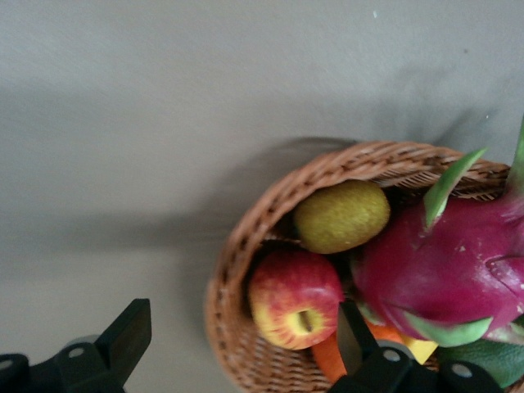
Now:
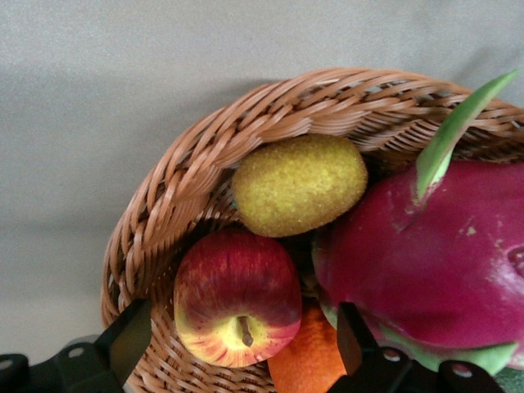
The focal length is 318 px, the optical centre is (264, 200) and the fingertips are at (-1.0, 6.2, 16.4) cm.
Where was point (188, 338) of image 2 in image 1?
[267, 327]
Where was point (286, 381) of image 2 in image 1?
[330, 361]
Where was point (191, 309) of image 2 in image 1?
[271, 306]
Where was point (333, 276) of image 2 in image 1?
[367, 280]
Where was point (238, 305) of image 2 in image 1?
[303, 303]
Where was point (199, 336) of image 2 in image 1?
[275, 325]
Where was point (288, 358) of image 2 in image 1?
[331, 343]
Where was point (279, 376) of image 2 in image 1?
[324, 357]
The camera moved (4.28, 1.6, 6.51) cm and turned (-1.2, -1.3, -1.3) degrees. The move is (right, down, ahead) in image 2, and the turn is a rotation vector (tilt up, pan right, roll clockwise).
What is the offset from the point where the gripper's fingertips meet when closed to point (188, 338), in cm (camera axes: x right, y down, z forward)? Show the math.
In image 1: (267, 327)
Lens distortion: small
With the camera's turn undone = (267, 327) rotated by (1.2, 1.3, 1.3) degrees = (271, 320)
Parallax in x = 271 - 188 = 83 px
Pixels from centre = 271 - 264 = 7 px
Depth = (focal length · move right - pixels from centre · move ahead) / parallax = (318 · 4.28 - 7 · 6.51) / 83 = (1361.04 - 45.57) / 83 = 1315.47 / 83 = 15.8 cm
Right of the camera = (x - centre x) · depth / focal length = (188 - 264) · 15.8 / 318 = -3.8 cm
Down from the camera = (y - centre y) · depth / focal length = (338 - 200) · 15.8 / 318 = 6.9 cm
Offset = (right, down, depth) - fingertips = (-3.8, 6.9, 15.8) - (-1.0, 6.2, 16.4) = (-2.8, 0.7, -0.6) cm
Between the fingers? maybe
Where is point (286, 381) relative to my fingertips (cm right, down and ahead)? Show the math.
In image 1: (330, 361)
Lens distortion: small
With the camera's turn undone = (330, 361) rotated by (1.2, 1.3, 1.3) degrees = (333, 355)
Parallax in x = 333 - 286 = 47 px
Pixels from centre = 333 - 264 = 69 px
Depth = (focal length · move right - pixels from centre · move ahead) / parallax = (318 · 4.28 - 69 · 6.51) / 47 = (1361.04 - 449.19) / 47 = 911.85 / 47 = 19.4 cm
Right of the camera ≈ 1.3 cm
Down from the camera ≈ 11.2 cm
Offset = (right, down, depth) - fingertips = (1.3, 11.2, 19.4) - (-1.0, 6.2, 16.4) = (2.3, 5.0, 3.0) cm
Between the fingers? no
